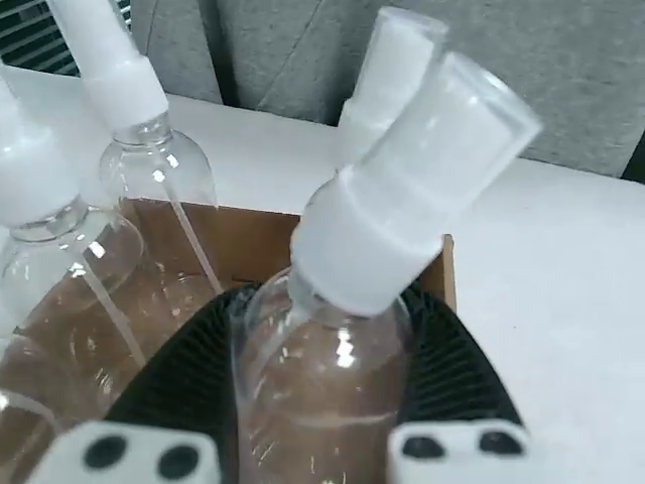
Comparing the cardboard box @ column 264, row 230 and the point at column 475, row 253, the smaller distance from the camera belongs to the cardboard box @ column 264, row 230.
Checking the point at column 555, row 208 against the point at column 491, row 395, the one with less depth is the point at column 491, row 395.
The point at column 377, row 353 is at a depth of 10.6cm.
